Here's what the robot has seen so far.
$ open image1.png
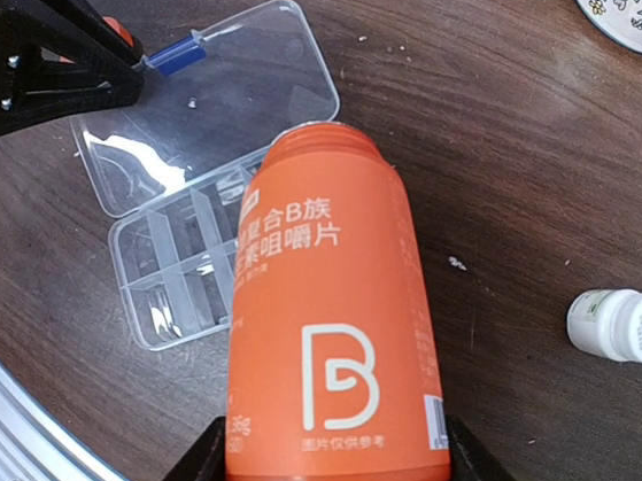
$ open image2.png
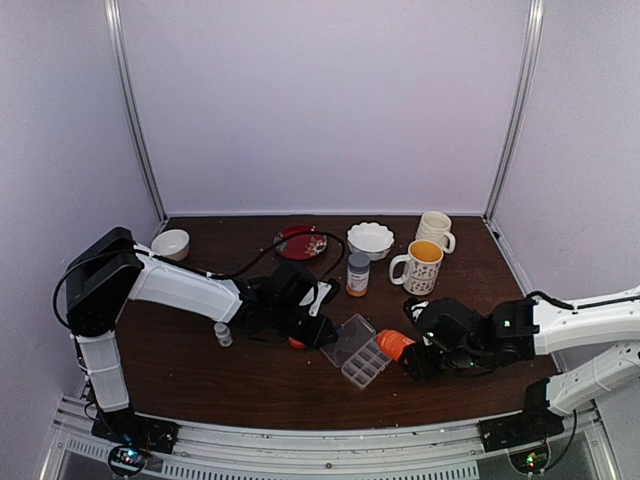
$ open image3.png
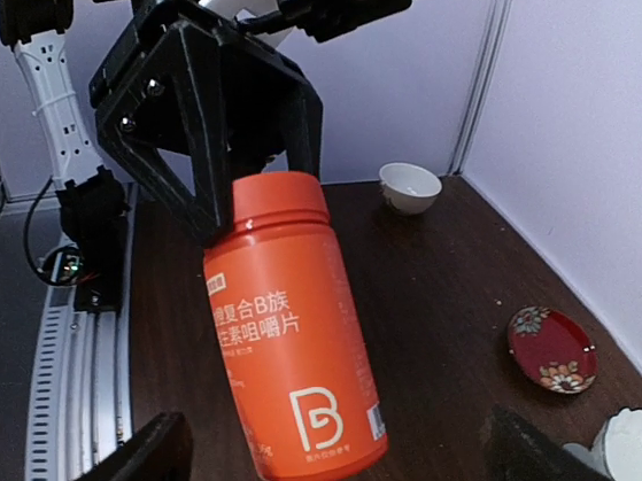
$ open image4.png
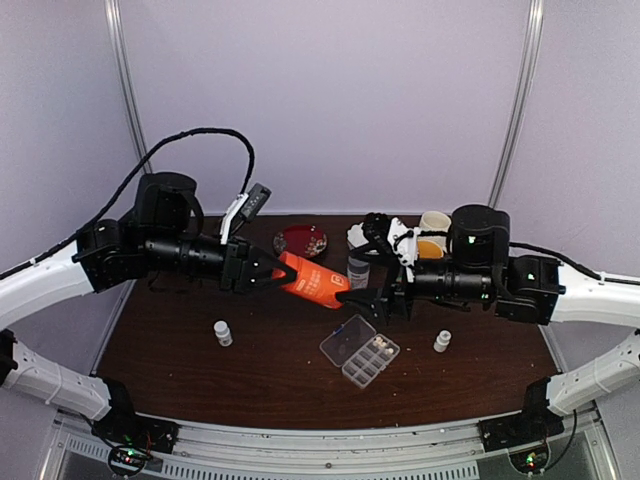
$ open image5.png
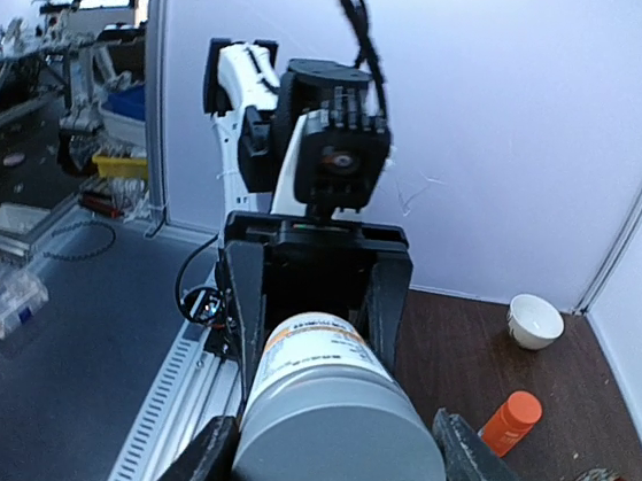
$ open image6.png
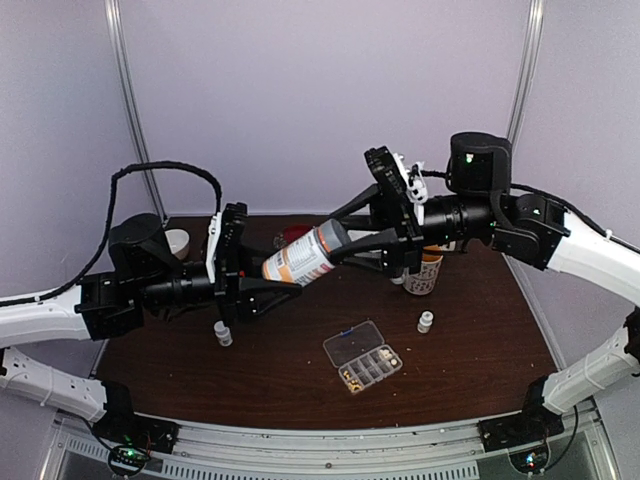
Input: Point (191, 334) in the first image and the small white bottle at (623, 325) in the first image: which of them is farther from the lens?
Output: Point (191, 334) in the first image
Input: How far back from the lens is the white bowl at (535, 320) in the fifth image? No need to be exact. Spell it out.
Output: Six hundred sixty-seven millimetres
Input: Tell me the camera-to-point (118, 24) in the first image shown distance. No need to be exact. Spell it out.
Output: One hundred ninety-six millimetres
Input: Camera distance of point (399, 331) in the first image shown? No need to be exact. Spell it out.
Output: Seventy-eight millimetres
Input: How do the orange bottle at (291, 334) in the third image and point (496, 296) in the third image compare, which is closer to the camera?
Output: The orange bottle at (291, 334) in the third image
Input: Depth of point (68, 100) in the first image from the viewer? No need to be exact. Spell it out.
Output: One hundred forty-two millimetres
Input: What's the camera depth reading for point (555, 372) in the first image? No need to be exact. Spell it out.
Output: One hundred fifty millimetres
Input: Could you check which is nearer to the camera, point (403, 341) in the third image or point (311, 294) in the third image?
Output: Point (311, 294) in the third image
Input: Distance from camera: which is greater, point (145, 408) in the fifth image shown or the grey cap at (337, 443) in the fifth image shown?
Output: Point (145, 408) in the fifth image shown
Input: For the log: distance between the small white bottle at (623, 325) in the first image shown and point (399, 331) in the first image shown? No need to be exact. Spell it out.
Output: Ninety-seven millimetres
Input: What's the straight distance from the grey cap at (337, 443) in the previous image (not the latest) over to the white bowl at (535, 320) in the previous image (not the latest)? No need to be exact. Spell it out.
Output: Seven hundred thirty-one millimetres
